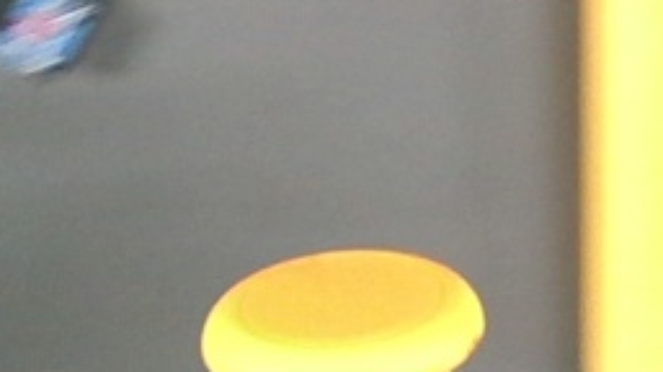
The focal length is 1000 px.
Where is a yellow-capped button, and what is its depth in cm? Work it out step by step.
Position in the image: (326, 331)
Endpoints: (205, 333), (481, 333)
Apparent size = 481 - 205 = 276 px
Actual size: about 3.8 cm
Depth = focal length * actual size / apparent size = 1000 * 3.8 / 276 = 13.8 cm
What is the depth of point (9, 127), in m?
0.41
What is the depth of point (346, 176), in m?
0.42
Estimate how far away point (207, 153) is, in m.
0.42
